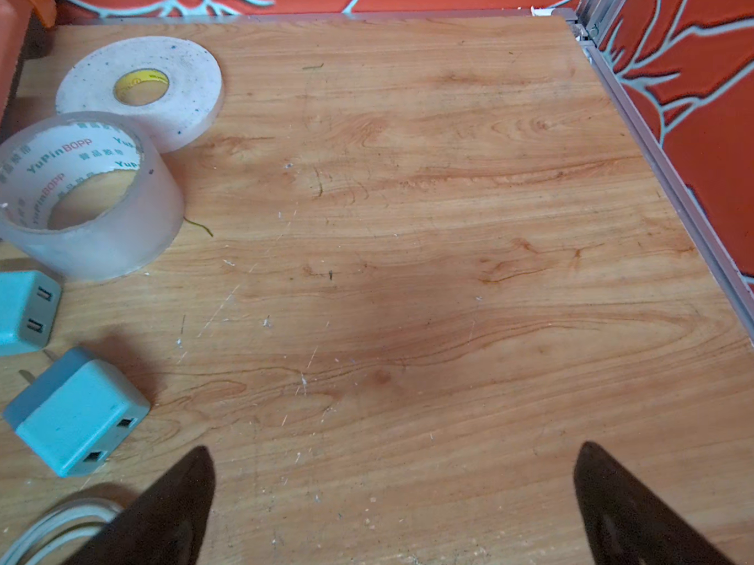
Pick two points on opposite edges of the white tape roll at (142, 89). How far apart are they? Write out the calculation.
True size ≈ 12.6 cm
Opposite edges: (81, 60), (218, 113)
Size in the image = √((218 - 81)² + (113 - 60)²) = 147 px
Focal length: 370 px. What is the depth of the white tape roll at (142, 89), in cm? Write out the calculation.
Distance from the camera = focal length × true size / size in the image = 370 × 12.6 / 147 = 31.7 cm
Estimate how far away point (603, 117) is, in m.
0.356
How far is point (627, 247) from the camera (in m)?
0.291
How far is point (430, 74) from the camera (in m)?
0.365
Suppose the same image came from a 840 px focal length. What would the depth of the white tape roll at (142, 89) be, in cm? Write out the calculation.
Distance from the camera = focal length × true size / size in the image = 840 × 12.6 / 147 = 72.0 cm
